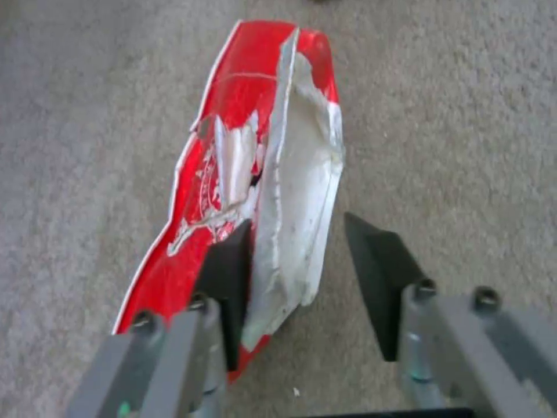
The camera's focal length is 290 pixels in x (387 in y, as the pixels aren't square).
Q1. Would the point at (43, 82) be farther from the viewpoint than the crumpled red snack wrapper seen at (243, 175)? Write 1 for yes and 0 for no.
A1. 1

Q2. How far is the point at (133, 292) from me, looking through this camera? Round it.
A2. approximately 16 centimeters

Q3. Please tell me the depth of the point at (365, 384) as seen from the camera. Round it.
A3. approximately 15 centimeters

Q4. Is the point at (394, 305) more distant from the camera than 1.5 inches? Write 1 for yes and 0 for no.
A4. 1

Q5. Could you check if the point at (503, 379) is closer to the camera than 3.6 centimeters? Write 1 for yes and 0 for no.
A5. 0

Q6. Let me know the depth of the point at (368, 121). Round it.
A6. approximately 18 centimeters

